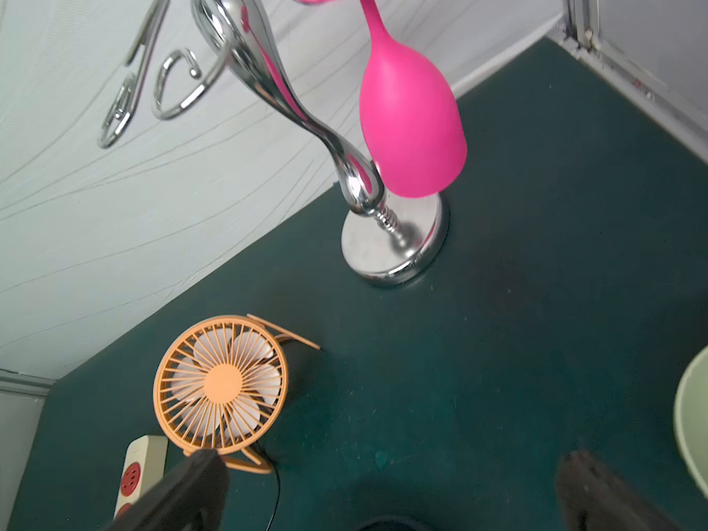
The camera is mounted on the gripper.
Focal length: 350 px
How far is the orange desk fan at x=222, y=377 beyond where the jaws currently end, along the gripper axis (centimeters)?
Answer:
21.5 centimeters.
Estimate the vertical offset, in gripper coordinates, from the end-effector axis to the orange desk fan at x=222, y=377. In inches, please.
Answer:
Down by 6.5 inches.
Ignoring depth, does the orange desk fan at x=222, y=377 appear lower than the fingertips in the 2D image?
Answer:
No.
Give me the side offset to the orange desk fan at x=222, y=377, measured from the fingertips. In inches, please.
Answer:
Left by 6.6 inches.
